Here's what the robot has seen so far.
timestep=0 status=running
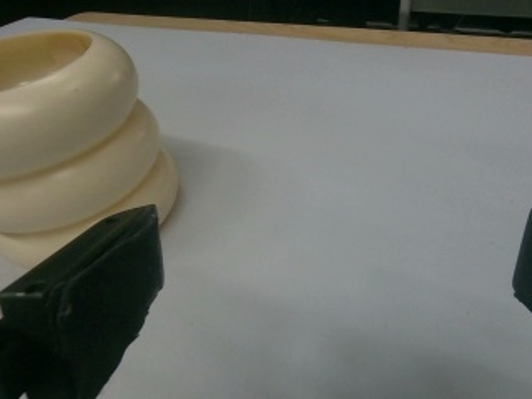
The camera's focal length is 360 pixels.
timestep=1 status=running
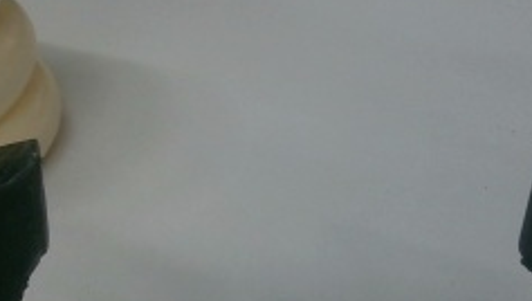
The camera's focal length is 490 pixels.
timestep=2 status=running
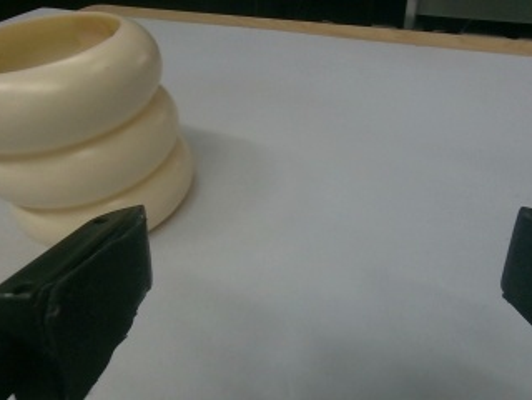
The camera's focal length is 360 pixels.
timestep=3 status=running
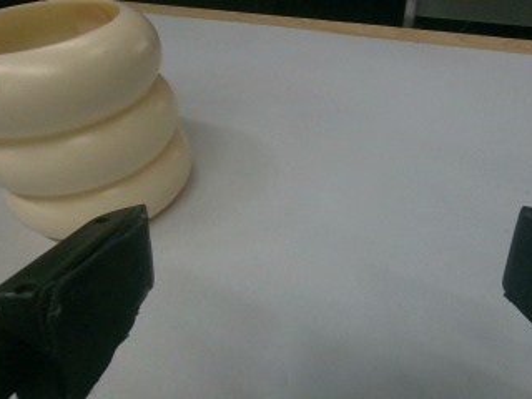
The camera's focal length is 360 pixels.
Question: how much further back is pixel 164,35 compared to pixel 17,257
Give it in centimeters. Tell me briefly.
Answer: 23.7 cm, approximately.

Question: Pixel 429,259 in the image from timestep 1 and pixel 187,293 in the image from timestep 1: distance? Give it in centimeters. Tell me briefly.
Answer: About 8.4 cm, straight-line.

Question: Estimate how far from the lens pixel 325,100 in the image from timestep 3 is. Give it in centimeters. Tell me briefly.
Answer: 29.0 cm.

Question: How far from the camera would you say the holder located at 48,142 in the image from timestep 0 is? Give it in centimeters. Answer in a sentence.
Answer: It's about 15.5 cm away.

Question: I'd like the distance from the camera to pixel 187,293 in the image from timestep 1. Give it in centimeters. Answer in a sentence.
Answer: It's roughly 16.6 cm from the lens.

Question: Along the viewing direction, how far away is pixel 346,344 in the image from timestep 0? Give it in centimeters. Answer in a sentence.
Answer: The depth is 15.2 cm.

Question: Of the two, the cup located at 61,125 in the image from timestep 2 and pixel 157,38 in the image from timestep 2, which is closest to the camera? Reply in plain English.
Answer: Going with the cup located at 61,125 in the image from timestep 2.

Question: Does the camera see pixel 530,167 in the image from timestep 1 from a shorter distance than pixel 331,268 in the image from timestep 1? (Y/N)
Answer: N

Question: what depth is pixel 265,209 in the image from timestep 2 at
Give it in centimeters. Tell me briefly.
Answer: 21.4 cm from the camera.

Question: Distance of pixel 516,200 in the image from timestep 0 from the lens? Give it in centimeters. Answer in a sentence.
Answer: I'd say 19.4 cm.

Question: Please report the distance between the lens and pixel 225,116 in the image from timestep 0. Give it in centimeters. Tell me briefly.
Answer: Roughly 30.4 cm from the viewpoint.

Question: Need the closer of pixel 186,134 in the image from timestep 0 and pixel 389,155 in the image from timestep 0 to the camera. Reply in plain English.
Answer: Pixel 389,155 in the image from timestep 0, by the look of it.

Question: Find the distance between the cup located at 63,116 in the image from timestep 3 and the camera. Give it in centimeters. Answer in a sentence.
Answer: Its depth is about 15.4 cm.

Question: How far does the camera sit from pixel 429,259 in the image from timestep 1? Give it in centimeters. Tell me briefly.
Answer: Depth: 17.3 cm.

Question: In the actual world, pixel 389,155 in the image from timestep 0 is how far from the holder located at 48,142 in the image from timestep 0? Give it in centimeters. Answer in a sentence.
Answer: The distance is about 19.1 cm.

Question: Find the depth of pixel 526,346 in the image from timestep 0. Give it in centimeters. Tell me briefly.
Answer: Depth: 13.8 cm.

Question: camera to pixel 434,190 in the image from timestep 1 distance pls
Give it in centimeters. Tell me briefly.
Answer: 19.4 cm from the camera.

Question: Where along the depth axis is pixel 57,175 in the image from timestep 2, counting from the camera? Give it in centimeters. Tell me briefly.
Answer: Roughly 16.6 cm.

